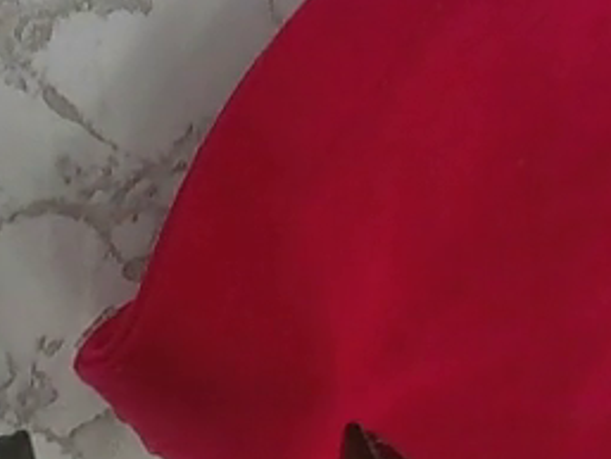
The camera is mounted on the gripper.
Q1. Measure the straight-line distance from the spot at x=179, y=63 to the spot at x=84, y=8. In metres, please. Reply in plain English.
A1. Measured point to point, the spot at x=179, y=63 and the spot at x=84, y=8 are 0.016 m apart.

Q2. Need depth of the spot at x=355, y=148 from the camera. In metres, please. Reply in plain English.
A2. Seen from the camera, the spot at x=355, y=148 lies at a depth of 0.137 m.

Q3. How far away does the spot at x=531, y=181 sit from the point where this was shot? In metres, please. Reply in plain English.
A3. The depth at the spot at x=531, y=181 is 0.145 m.

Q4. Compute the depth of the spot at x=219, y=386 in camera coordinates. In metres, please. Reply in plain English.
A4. The spot at x=219, y=386 appears at a camera distance of 0.138 m.

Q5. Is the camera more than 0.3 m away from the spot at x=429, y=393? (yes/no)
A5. No.

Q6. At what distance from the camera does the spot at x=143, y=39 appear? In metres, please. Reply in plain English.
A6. The camera sees the spot at x=143, y=39 at a depth of 0.144 m.

